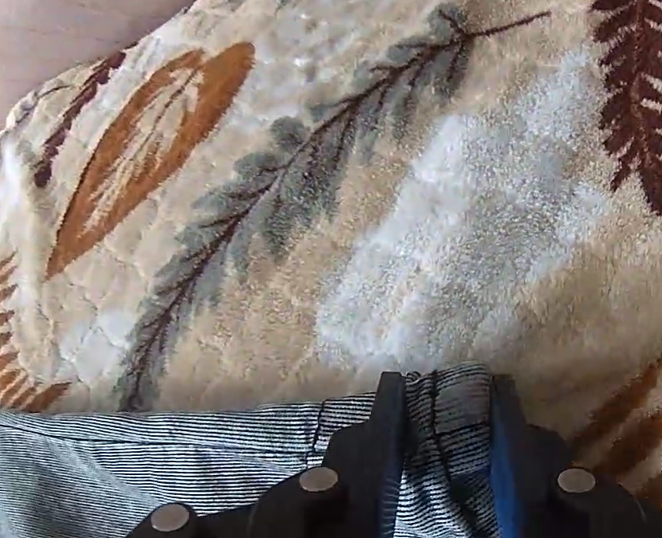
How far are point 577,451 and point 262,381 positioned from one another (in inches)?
4.28

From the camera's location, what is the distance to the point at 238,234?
202 mm

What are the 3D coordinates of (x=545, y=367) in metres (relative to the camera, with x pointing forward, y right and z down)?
(0.134, 0.063, 0.030)

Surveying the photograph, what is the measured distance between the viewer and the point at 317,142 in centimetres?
19.7

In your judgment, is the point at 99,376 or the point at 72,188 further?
the point at 72,188

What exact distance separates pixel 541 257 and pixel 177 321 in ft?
0.483

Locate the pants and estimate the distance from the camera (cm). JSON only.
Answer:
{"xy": [112, 461], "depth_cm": 17.3}

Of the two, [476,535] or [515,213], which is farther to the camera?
[515,213]

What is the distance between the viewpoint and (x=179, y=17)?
1.053 feet

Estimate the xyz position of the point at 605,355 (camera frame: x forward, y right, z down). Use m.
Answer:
(0.127, 0.080, 0.026)

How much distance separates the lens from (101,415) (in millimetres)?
182

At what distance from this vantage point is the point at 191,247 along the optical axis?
0.214 m

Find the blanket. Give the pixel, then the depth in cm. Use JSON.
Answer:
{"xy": [431, 173], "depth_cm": 17.0}

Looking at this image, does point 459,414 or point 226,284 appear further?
point 226,284

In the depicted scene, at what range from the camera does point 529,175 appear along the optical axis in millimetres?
153

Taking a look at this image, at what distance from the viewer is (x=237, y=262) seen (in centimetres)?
19.7

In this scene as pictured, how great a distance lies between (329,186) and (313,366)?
0.068 metres

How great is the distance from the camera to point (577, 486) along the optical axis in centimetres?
7.1

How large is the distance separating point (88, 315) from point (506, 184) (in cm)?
20.9
